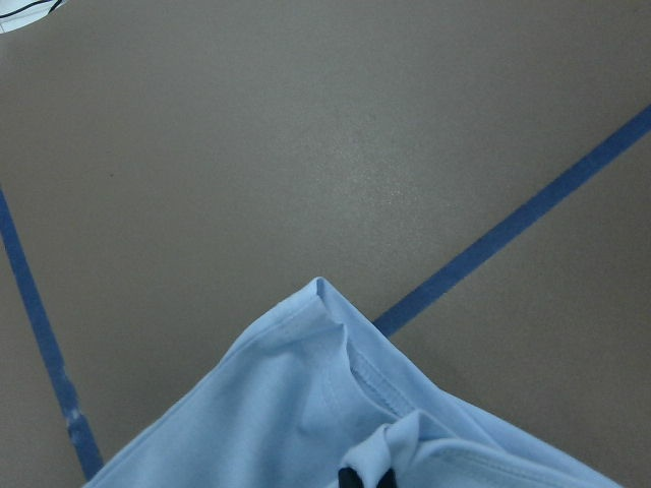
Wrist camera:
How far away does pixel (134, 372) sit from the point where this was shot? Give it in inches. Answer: 9.2
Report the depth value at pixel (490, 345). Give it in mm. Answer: 200
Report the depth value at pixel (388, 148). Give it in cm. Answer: 25.8
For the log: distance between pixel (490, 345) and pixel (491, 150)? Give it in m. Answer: 0.101
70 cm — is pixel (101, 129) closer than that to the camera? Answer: Yep.
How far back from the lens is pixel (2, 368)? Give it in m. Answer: 0.255
